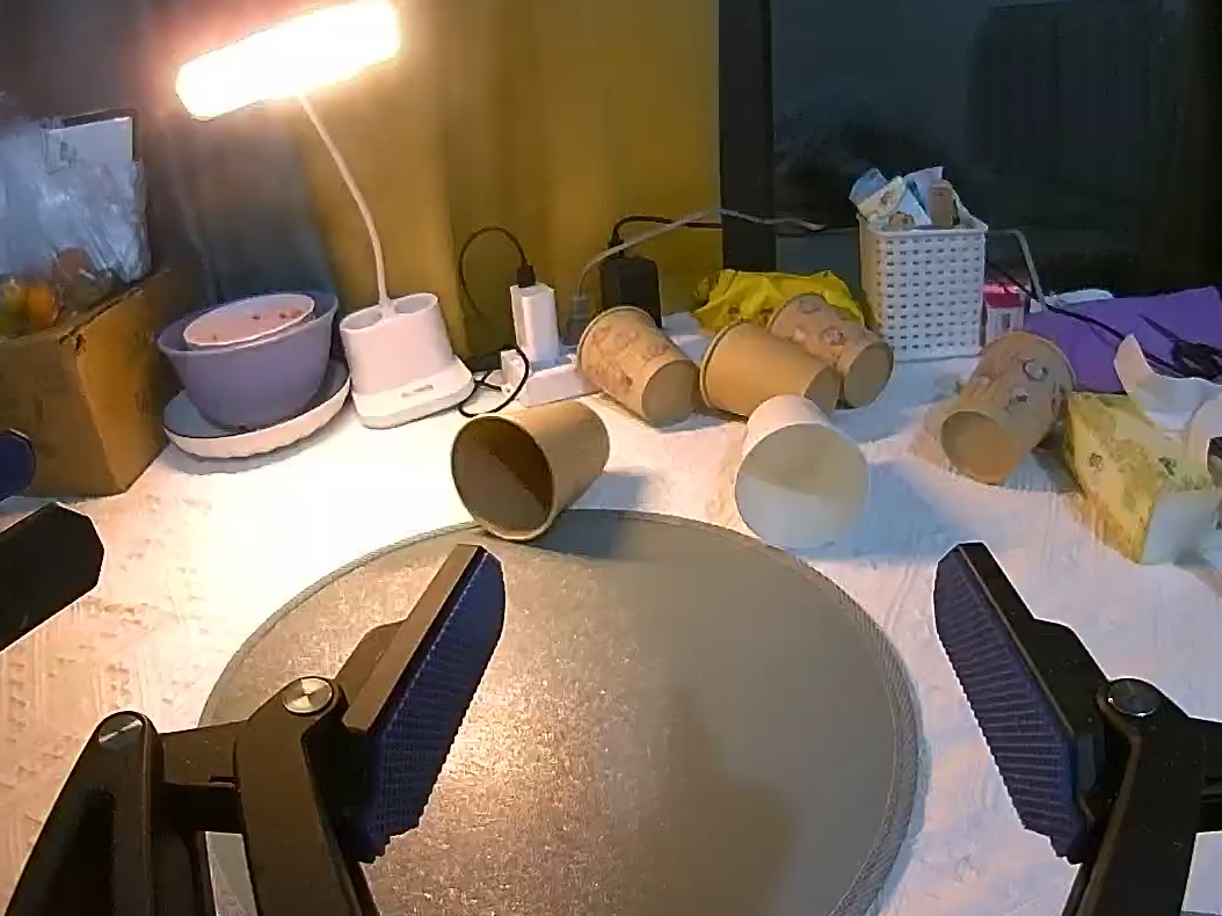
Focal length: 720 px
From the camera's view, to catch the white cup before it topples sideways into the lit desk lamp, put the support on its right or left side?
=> Left.
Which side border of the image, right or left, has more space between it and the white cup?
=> Left.
